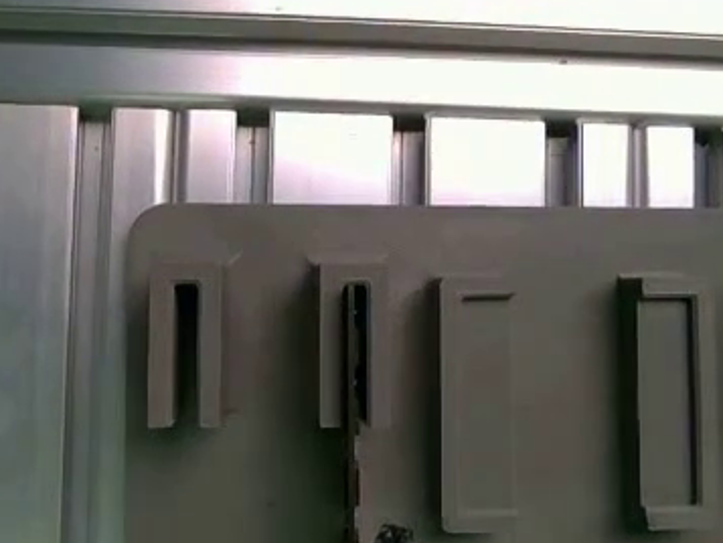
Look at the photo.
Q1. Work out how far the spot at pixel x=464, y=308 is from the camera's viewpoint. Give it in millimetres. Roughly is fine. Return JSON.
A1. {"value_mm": 190}

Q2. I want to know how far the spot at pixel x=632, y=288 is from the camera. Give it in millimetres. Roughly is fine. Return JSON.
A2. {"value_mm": 197}

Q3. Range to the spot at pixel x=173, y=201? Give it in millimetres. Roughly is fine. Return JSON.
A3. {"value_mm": 197}

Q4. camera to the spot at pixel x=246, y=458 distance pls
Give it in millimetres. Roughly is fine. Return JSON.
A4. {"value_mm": 192}

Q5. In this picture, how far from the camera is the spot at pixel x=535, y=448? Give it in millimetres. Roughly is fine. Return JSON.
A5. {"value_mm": 200}

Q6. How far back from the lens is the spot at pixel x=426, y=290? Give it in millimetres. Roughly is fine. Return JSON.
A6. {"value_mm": 197}

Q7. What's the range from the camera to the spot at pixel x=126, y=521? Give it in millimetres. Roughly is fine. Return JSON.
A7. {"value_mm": 189}

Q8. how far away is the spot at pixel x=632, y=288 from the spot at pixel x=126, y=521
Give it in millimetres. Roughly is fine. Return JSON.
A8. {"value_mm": 133}

